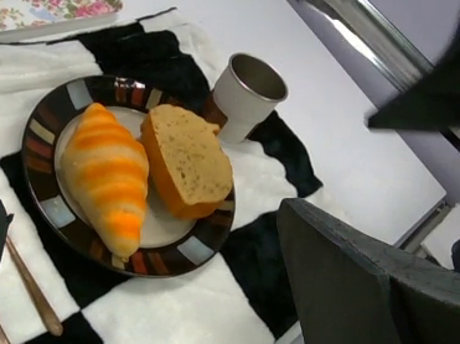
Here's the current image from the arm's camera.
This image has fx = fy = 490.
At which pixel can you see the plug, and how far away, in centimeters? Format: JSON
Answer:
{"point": null, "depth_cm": null}
